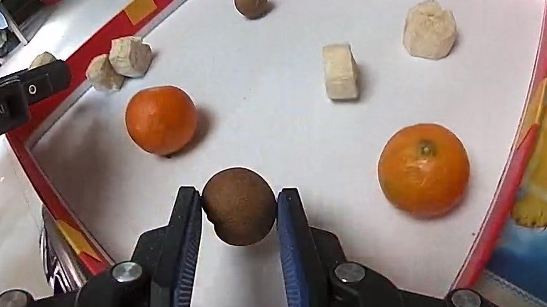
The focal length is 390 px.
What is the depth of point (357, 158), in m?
0.153
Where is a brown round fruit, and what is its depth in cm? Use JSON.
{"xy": [239, 206], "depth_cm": 11.7}
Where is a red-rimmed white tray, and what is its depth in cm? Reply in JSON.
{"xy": [520, 149], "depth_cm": 11.1}
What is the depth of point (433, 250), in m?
0.115
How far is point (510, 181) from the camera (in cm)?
10.5
